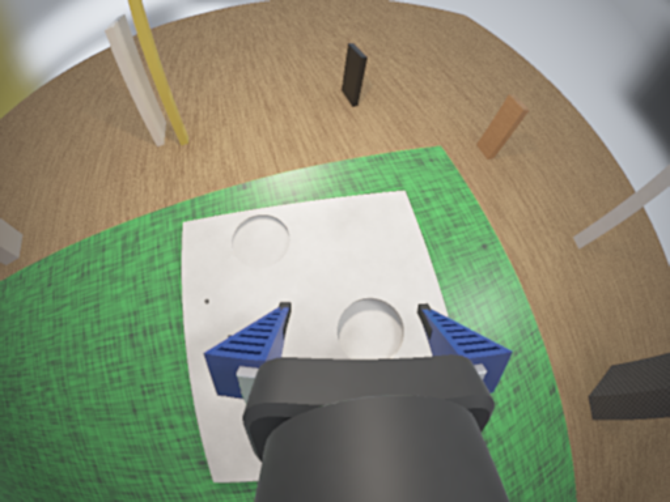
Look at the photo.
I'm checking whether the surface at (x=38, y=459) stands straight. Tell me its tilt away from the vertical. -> 90 deg
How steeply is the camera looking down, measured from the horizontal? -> 66 deg
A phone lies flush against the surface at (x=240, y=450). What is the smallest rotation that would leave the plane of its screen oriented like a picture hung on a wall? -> 90 deg
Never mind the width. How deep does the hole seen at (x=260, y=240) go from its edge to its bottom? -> 0.3 cm
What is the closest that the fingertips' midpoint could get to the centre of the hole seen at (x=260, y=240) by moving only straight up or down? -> 9.4 cm
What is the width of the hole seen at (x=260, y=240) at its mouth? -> 5.0 cm
